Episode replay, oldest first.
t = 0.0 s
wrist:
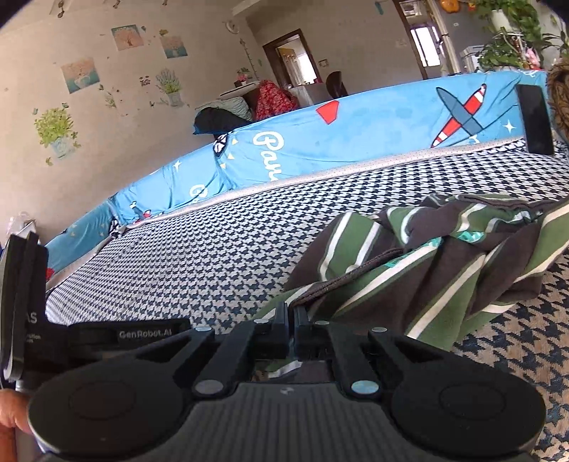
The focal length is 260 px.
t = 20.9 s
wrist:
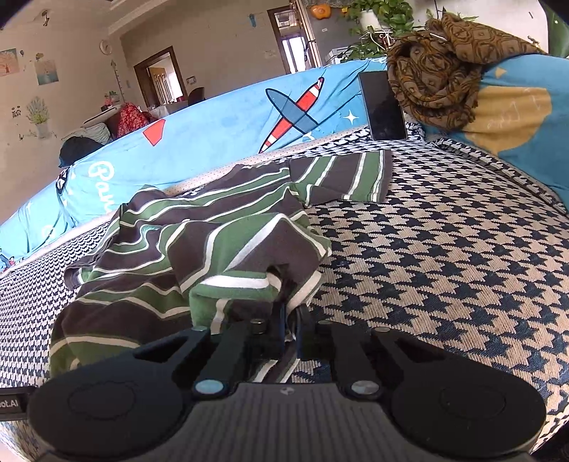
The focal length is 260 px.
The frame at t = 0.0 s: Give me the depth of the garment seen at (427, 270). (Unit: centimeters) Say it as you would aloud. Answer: Sixteen centimetres.
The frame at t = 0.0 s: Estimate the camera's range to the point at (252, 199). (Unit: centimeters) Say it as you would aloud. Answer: Sixty-four centimetres.
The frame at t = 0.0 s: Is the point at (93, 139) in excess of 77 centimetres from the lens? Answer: Yes.
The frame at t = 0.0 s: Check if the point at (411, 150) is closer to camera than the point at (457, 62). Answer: Yes.
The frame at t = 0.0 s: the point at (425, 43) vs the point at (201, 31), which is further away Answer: The point at (425, 43).
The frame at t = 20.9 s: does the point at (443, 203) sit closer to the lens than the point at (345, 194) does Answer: Yes.
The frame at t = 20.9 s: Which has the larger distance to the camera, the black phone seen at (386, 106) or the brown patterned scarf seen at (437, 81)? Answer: The black phone.
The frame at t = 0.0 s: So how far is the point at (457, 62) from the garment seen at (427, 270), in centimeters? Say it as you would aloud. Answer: Two hundred thirty-five centimetres.
